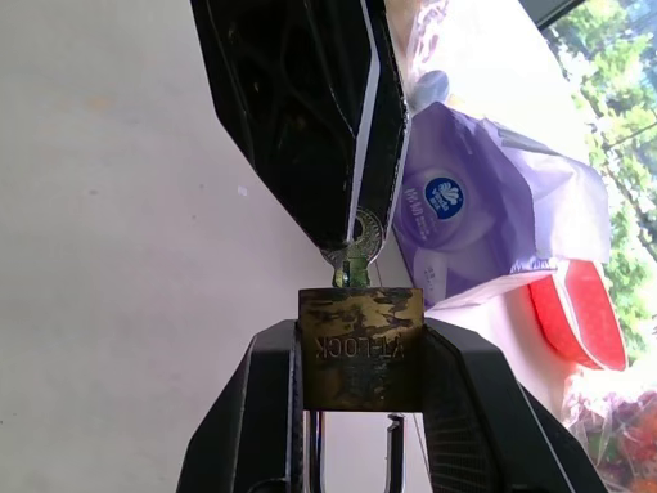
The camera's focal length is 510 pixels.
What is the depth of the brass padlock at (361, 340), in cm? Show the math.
Actual size ≈ 2.3 cm
Edges: (361, 288), (361, 411)
Apparent size = 411 − 288 = 123 px
Depth = focal length × actual size / apparent size = 510 × 2.3 / 123 = 9.5 cm
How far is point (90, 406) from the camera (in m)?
0.166
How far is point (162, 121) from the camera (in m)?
0.214
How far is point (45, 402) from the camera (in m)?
0.158
